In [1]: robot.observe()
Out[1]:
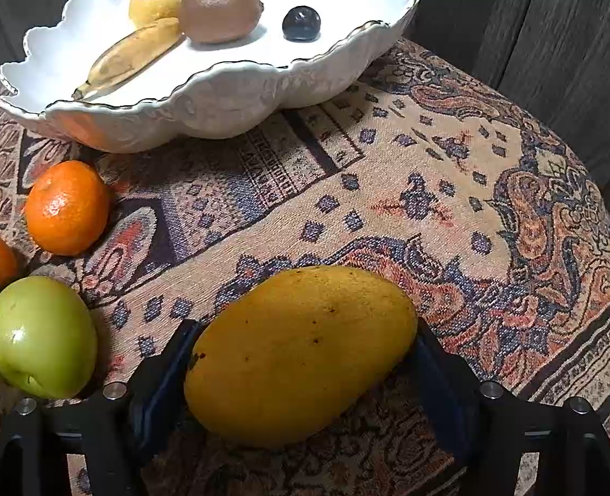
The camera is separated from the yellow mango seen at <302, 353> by 9 cm.
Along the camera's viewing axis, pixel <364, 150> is 17 cm out.
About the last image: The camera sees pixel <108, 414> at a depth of 6 cm.
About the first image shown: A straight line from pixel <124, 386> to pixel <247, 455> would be 5 cm long.
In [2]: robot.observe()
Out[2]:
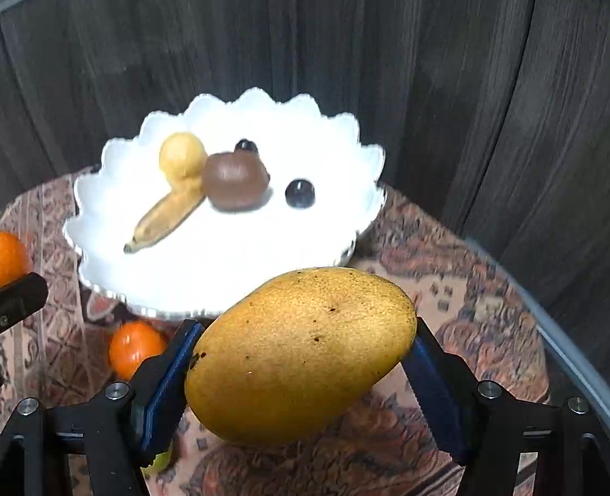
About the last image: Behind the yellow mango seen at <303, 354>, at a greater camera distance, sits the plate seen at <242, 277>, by 19 cm.
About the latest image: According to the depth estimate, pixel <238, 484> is 17 cm from the camera.
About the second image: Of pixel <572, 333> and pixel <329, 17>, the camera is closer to pixel <572, 333>.
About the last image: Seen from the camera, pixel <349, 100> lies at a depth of 44 cm.
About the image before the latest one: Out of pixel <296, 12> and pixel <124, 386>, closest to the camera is pixel <124, 386>.
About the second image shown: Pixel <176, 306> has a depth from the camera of 24 cm.
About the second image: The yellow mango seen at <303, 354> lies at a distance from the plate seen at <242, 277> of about 19 cm.
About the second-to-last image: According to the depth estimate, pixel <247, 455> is 10 cm from the camera.
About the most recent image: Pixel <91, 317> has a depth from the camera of 25 cm.
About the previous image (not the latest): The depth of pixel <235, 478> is 10 cm.
